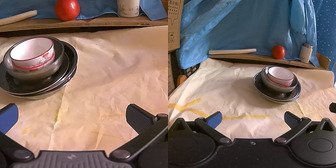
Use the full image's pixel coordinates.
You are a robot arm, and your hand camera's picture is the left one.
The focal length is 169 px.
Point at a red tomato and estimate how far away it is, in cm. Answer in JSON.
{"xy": [67, 8], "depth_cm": 41.7}
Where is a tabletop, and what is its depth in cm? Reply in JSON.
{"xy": [149, 70], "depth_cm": 32.9}
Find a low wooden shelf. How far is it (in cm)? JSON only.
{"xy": [93, 22], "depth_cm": 42.2}
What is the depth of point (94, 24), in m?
0.424
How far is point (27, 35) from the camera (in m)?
0.511
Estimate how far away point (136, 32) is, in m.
0.411
